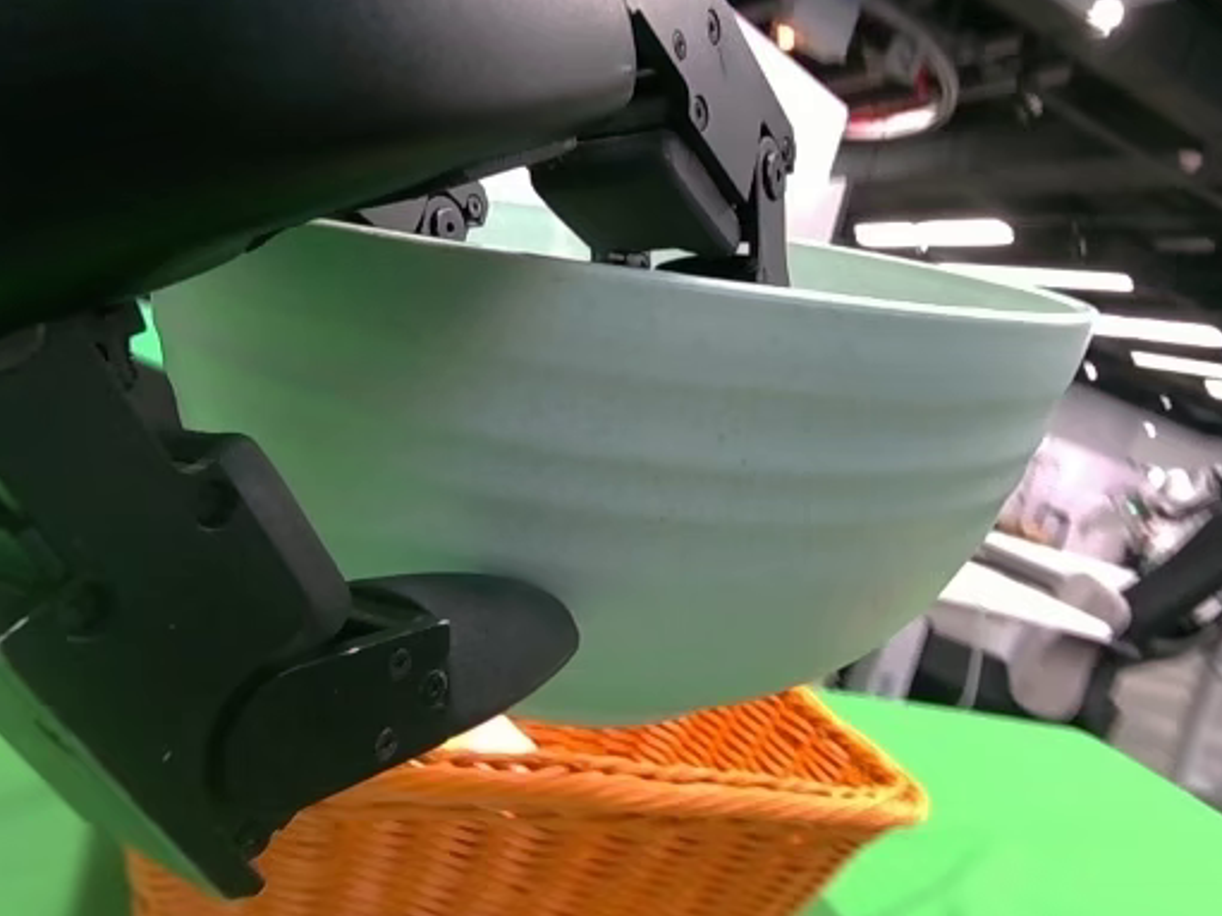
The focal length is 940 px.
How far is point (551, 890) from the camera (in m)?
0.29
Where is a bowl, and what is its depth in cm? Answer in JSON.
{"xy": [642, 460], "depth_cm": 10.2}
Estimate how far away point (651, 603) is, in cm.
11.0
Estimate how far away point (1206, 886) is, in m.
0.55
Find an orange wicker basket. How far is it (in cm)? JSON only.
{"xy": [567, 816], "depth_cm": 27.3}
